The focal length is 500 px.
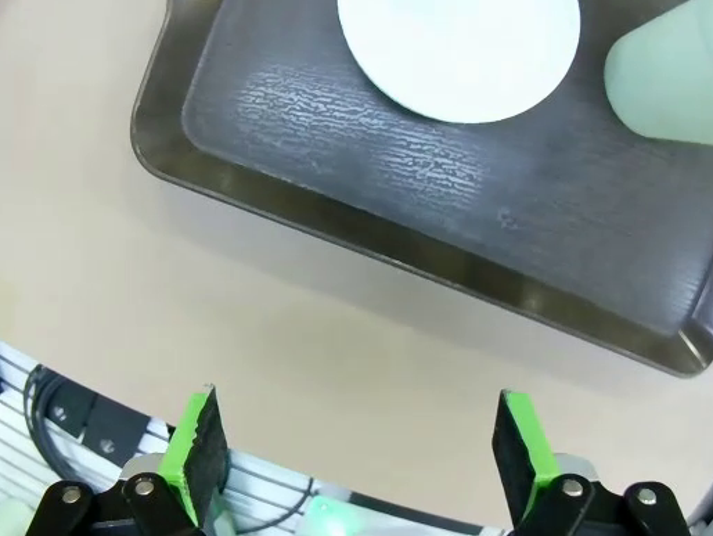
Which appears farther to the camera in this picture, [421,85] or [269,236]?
[269,236]

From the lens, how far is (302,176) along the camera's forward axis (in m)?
0.27

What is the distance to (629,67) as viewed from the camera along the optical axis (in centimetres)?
22.4

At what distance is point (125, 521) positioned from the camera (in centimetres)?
8.4

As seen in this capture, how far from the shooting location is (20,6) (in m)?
0.25

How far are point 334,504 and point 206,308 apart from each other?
0.30 m

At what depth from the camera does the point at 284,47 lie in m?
0.26

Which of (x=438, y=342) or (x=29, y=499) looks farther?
(x=29, y=499)

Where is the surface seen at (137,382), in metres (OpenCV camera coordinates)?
(-0.144, 0.076, 0.305)

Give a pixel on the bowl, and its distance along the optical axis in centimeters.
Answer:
[460,17], 20.4 centimeters

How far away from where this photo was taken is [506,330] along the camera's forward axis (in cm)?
29.8

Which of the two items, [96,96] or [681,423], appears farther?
[681,423]

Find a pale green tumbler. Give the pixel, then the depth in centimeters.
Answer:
(706,67), 15.5 centimeters

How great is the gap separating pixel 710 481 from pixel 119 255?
49.5 centimetres

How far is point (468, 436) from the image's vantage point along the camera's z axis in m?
0.31

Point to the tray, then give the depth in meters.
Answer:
[416,191], 0.273 meters

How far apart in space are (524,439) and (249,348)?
0.22 metres

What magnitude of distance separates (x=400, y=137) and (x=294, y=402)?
0.566ft

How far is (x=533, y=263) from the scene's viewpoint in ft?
0.92

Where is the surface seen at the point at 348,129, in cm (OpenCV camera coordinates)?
(-0.4, -7.5, 26.5)
